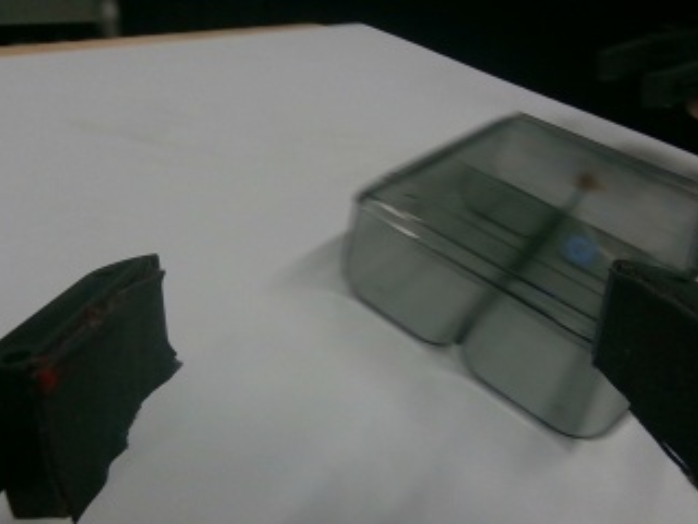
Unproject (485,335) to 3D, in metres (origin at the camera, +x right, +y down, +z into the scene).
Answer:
(0.052, 0.028, 0.181)

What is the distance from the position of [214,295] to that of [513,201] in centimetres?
21.0

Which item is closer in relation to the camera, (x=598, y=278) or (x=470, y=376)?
(x=470, y=376)

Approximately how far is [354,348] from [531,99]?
1.444 ft

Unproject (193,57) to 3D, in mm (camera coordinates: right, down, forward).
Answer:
(-139, -182, 417)

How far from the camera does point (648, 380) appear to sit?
8.1 cm

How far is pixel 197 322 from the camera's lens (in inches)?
7.40

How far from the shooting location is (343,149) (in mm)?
333

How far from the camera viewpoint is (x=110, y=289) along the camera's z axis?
76mm

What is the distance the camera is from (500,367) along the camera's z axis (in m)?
0.183

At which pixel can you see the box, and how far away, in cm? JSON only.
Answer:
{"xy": [528, 239], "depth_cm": 28.3}

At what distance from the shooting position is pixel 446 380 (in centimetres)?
19.0

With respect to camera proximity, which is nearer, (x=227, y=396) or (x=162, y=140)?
(x=227, y=396)

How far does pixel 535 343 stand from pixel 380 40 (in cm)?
52.8

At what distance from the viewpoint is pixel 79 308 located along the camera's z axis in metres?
0.069

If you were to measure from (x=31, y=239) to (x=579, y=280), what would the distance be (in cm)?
27.2

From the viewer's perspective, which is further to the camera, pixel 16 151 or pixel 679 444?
pixel 16 151

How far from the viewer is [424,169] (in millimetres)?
236
